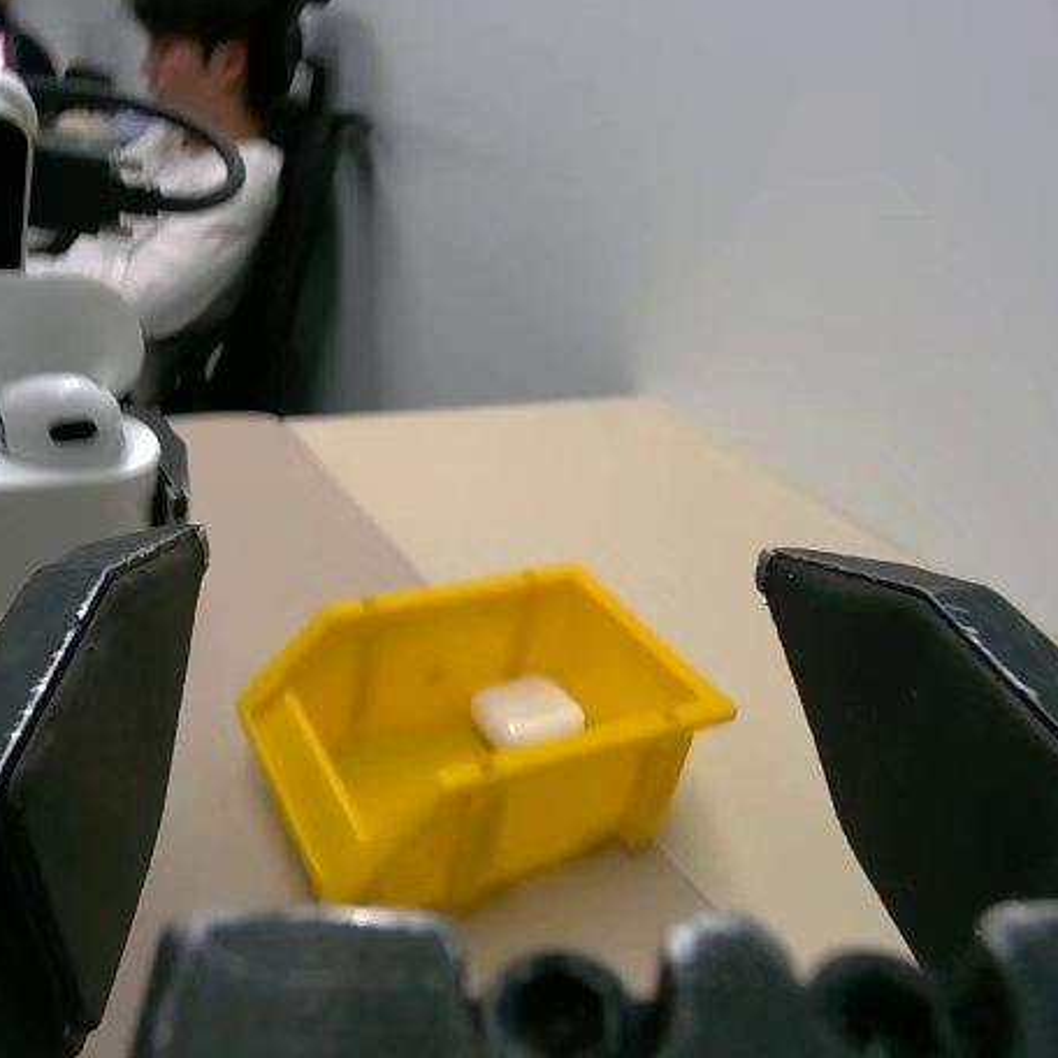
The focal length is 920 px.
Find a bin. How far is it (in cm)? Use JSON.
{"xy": [404, 813], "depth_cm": 31.5}
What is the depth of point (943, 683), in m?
0.071
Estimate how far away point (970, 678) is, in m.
0.068
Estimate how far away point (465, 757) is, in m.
0.422
